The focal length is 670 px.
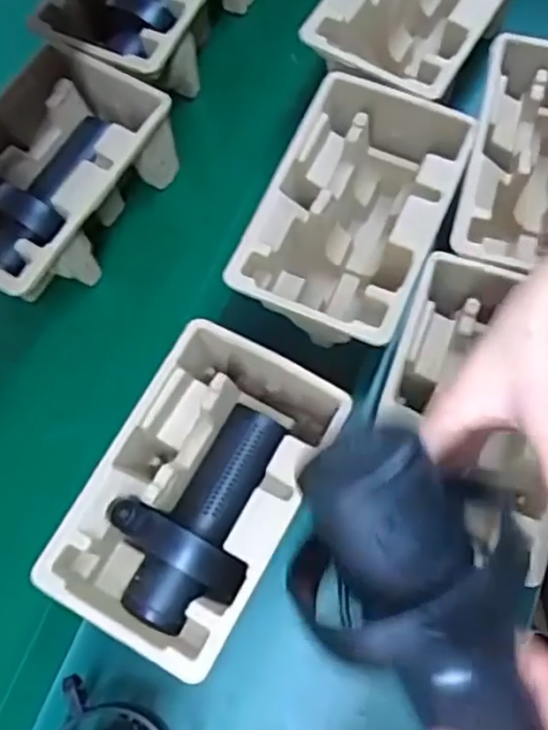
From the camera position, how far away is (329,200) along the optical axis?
0.559 meters

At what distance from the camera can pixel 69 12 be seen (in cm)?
64.2

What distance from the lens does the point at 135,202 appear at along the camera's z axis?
27.61 inches

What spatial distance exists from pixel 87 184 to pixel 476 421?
1.335 ft

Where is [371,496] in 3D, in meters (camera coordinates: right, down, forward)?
(0.037, 0.049, 0.250)

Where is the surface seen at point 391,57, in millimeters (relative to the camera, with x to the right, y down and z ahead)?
(119, -312, 664)

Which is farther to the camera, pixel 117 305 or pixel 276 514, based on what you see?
pixel 117 305

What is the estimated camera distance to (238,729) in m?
0.564

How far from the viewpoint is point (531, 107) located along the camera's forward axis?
58.2 cm

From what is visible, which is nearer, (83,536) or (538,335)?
(538,335)

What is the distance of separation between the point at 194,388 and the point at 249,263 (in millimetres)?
112

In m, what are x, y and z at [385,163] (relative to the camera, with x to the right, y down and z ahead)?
(0.103, -0.185, 0.606)

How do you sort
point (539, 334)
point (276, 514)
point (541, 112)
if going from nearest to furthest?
point (539, 334) < point (276, 514) < point (541, 112)

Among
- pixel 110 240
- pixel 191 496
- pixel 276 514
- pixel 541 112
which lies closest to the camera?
pixel 276 514

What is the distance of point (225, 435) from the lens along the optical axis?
551 millimetres

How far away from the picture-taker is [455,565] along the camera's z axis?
10.31 inches

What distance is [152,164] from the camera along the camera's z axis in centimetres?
65.3

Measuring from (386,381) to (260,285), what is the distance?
0.130 metres

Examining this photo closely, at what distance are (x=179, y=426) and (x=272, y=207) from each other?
0.194 m

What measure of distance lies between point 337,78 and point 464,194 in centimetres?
16.0

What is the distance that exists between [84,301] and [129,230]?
0.314ft

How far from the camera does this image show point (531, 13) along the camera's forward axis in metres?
0.826

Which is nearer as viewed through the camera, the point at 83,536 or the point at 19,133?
the point at 83,536
